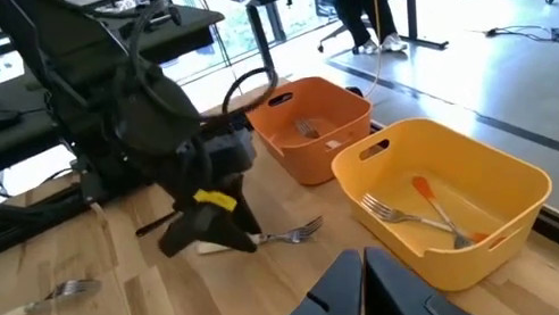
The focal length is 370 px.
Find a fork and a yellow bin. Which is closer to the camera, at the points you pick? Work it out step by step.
Fork: pixel (297, 235), depth ~ 46.4 cm
Yellow bin: pixel (491, 188), depth ~ 39.8 cm
Depths: 39.8 < 46.4
Closer: yellow bin
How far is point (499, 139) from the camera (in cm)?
194.4
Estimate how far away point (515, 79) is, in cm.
234.6
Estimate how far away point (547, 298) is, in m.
0.335
